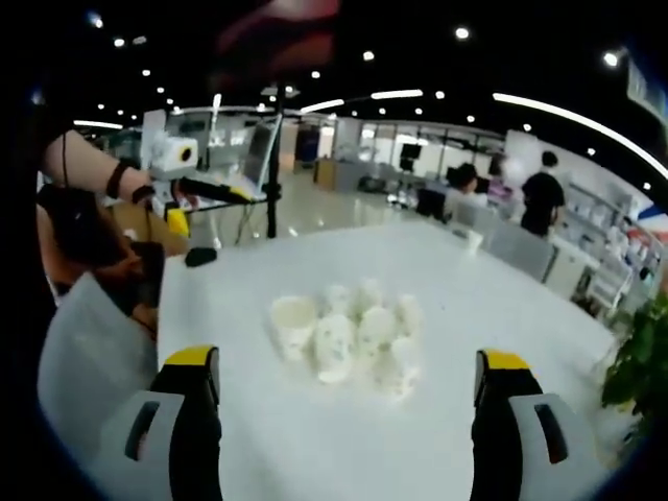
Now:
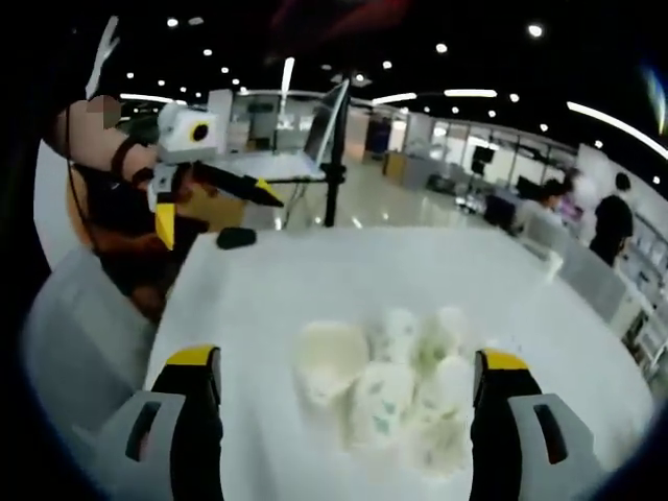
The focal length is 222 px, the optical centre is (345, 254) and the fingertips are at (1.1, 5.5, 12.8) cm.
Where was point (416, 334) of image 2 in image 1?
[350, 299]
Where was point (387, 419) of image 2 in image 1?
[340, 351]
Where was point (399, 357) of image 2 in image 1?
[338, 313]
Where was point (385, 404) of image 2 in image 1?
[336, 341]
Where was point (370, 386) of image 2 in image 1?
[323, 332]
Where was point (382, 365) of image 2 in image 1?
[328, 319]
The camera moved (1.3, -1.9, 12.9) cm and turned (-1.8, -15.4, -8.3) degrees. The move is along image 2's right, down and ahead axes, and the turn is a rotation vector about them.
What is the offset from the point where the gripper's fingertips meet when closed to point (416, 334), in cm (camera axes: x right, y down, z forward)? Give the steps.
Same point in image 1: (350, 299)
Lens distortion: too large to triangulate
Estimated depth ~ 24.7 cm
Right of the camera ~ 8.7 cm
Down from the camera ~ 9.8 cm
Offset = (right, down, depth) - fingertips = (8.7, 9.8, 24.7) - (1.1, 5.5, 12.8) = (7.6, 4.3, 11.9) cm
If I closed now, would that point be between the fingertips? no
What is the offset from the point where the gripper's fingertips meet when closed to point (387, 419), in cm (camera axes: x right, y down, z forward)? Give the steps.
Same point in image 1: (340, 351)
Lens distortion: too large to triangulate
Estimated depth ~ 15.4 cm
Right of the camera ~ 3.8 cm
Down from the camera ~ 14.6 cm
Offset = (right, down, depth) - fingertips = (3.8, 14.6, 15.4) - (1.1, 5.5, 12.8) = (2.7, 9.1, 2.6) cm
If I closed now, would that point be between the fingertips? no
